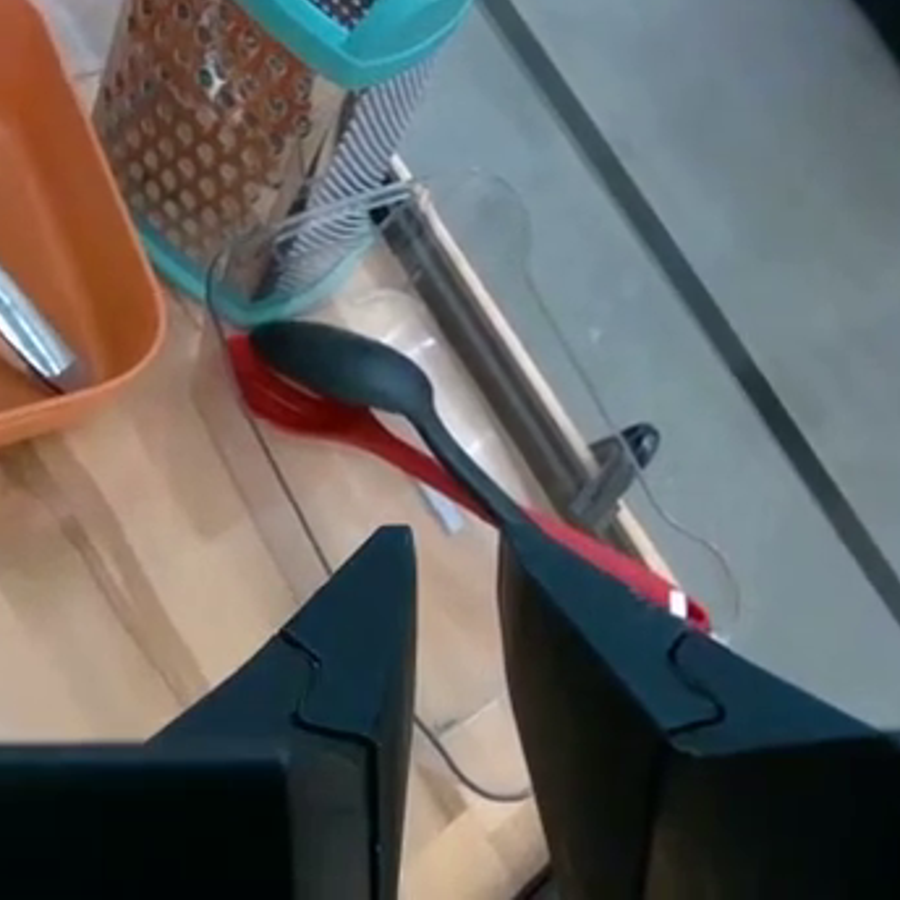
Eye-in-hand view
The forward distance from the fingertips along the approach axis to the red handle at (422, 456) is 29.0 centimetres.
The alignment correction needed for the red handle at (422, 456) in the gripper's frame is 0.3 centimetres right and 10.6 centimetres down.
